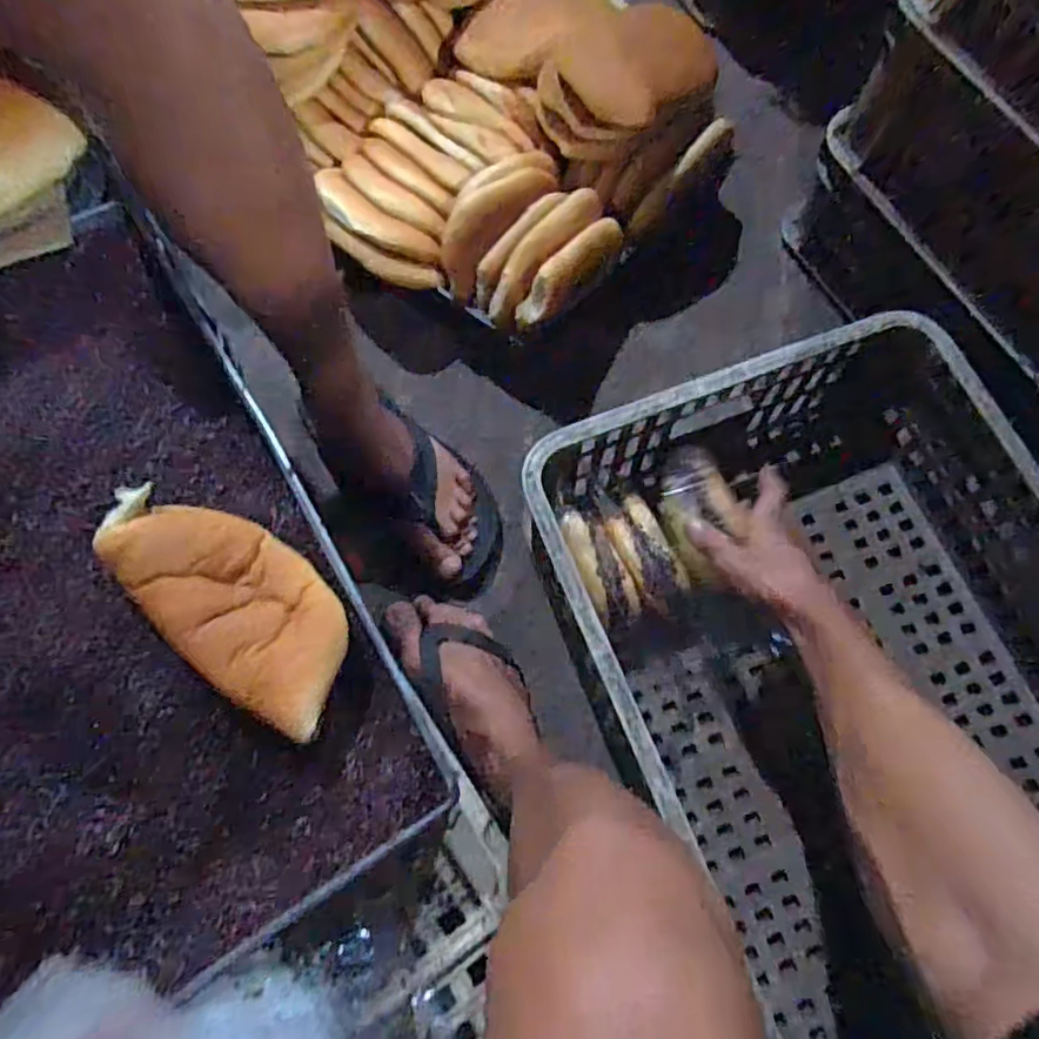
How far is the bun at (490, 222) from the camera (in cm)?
67.8
